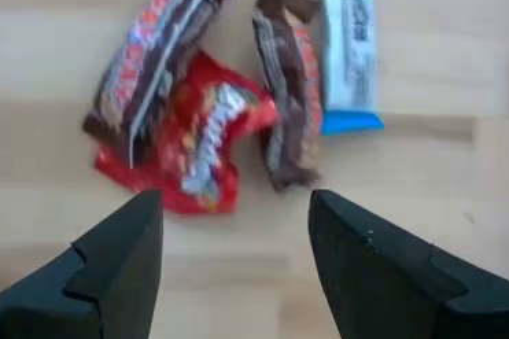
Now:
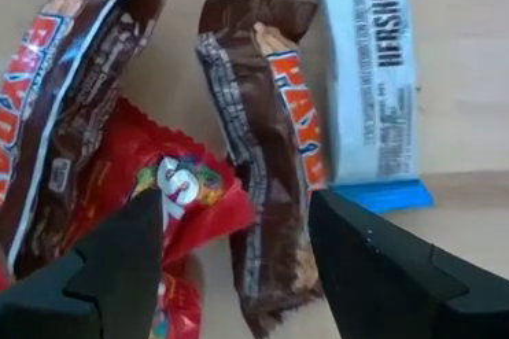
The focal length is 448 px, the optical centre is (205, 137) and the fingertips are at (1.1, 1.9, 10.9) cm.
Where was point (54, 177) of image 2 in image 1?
[163, 86]
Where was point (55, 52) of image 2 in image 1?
[171, 14]
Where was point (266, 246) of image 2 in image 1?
[285, 139]
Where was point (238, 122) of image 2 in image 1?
[273, 62]
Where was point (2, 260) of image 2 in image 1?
[124, 135]
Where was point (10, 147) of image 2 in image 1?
[137, 68]
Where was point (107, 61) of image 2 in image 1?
[200, 21]
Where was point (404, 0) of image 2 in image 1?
[370, 5]
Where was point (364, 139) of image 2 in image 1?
[344, 82]
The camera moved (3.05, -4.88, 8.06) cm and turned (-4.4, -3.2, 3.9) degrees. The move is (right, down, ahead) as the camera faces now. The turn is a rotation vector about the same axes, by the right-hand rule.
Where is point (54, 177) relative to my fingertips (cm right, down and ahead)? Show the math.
In image 1: (163, 86)
Lens distortion: small
Without the rotation = (163, 86) rotated by (4.4, 3.2, -3.9) degrees = (183, 53)
Shift in x = 183 - 54 = 129 px
Pixels from centre = 183 - 205 = -22 px
Depth = (focal length * move right - pixels from centre * move ahead) / shift = (448 * 3.05 - (-22) * 8.06) / 129 = (1366.4 - (-177.32)) / 129 = 1543.72 / 129 = 12.0 cm
Right of the camera = (x - centre x) * depth / focal length = (54 - 205) * 12.0 / 448 = -4.0 cm
Down from the camera = (y - centre y) * depth / focal length = (177 - 137) * 12.0 / 448 = 1.1 cm
Offset = (right, down, depth) - fingertips = (-4.0, 1.1, 12.0) - (1.1, 1.9, 10.9) = (-5.1, -0.8, 1.1) cm
Would closing now pinch that exact spot? no
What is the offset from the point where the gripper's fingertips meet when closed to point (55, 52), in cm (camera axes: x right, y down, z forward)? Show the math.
In image 1: (171, 14)
Lens distortion: small
Without the rotation = (171, 14) rotated by (4.4, 3.2, -3.9) degrees = (186, -22)
Shift in x = 186 - 55 = 131 px
Pixels from centre = 186 - 205 = -19 px
Depth = (focal length * move right - pixels from centre * move ahead) / shift = (448 * 3.05 - (-19) * 8.06) / 131 = (1366.4 - (-153.14)) / 131 = 1519.54 / 131 = 11.6 cm
Right of the camera = (x - centre x) * depth / focal length = (55 - 205) * 11.6 / 448 = -3.9 cm
Down from the camera = (y - centre y) * depth / focal length = (52 - 137) * 11.6 / 448 = -2.2 cm
Offset = (right, down, depth) - fingertips = (-3.9, -2.2, 11.6) - (1.1, 1.9, 10.9) = (-5.0, -4.1, 0.7) cm
Would closing now pinch that exact spot? no
